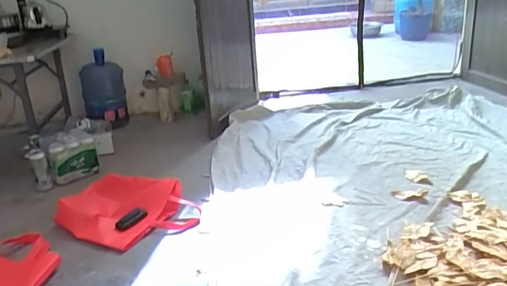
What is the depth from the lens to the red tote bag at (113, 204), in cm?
148.3
